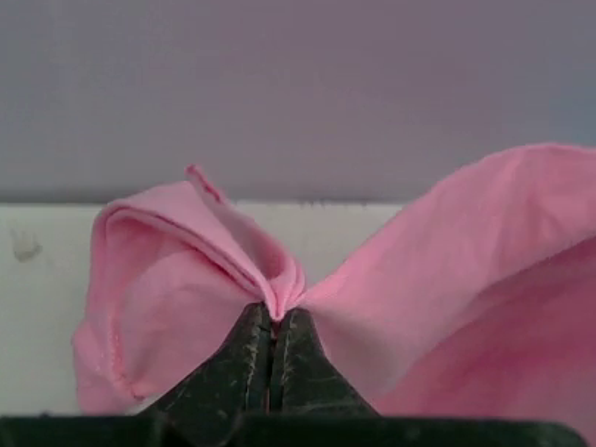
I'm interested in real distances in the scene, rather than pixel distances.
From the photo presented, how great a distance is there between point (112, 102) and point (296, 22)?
0.173m

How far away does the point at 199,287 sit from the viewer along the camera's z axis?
16.9cm

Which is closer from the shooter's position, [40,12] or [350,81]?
[40,12]

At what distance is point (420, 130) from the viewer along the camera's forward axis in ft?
1.931

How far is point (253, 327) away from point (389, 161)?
526 millimetres

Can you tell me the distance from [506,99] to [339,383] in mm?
527

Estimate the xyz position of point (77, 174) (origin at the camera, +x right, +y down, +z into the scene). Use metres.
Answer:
(-0.223, -0.049, 0.587)

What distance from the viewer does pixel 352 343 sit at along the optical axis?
173 mm

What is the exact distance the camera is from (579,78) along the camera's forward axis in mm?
546

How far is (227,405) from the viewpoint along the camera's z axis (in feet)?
0.272

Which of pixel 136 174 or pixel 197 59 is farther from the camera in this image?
pixel 136 174

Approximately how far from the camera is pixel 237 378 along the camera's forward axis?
9.5 cm

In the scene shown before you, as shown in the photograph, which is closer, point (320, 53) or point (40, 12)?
point (40, 12)

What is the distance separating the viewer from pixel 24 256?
0.580 metres

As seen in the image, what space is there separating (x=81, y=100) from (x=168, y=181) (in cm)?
14.5

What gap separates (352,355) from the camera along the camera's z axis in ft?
0.576

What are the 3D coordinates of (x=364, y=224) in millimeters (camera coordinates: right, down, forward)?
(78, 1, 686)

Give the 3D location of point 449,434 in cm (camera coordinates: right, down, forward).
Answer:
(0.9, 1.3, 3.3)

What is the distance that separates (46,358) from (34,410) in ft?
0.162

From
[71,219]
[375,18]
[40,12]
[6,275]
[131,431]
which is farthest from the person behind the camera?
[71,219]

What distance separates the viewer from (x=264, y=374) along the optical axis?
99 mm

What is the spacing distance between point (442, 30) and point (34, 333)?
1.496 feet

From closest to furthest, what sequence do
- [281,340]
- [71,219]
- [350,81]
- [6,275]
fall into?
1. [281,340]
2. [350,81]
3. [6,275]
4. [71,219]
